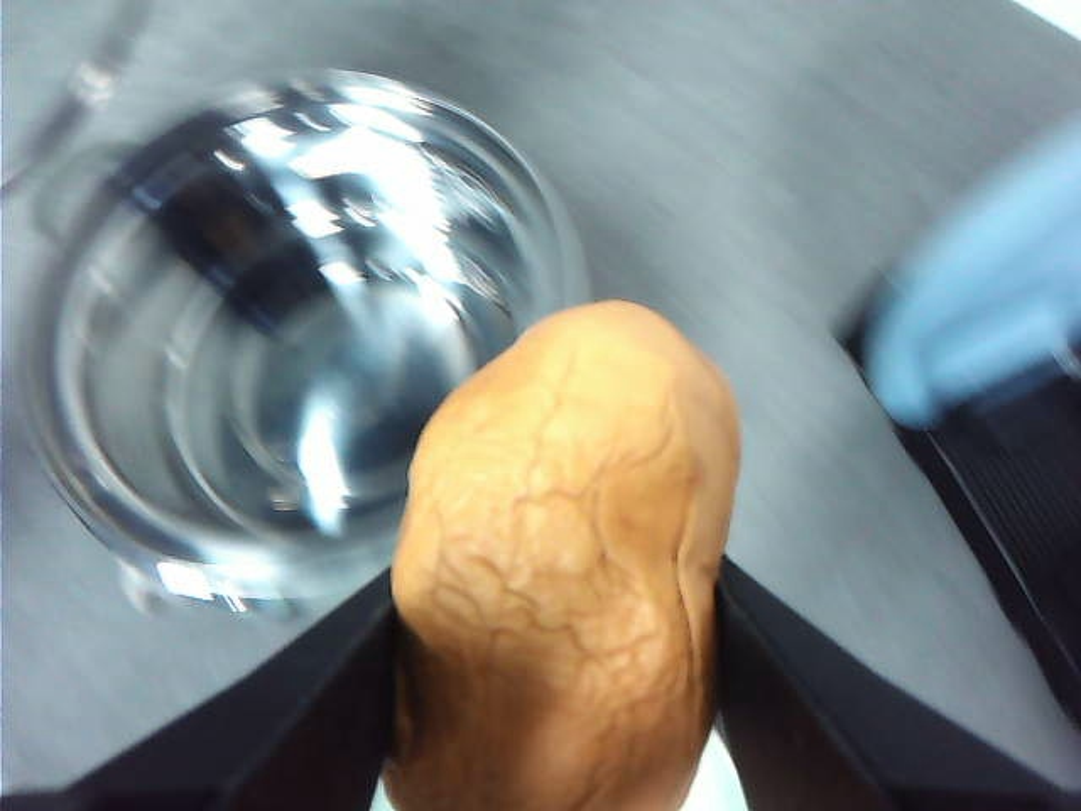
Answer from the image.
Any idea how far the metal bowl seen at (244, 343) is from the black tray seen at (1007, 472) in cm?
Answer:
43.2 cm
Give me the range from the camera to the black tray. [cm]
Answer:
43.1 cm
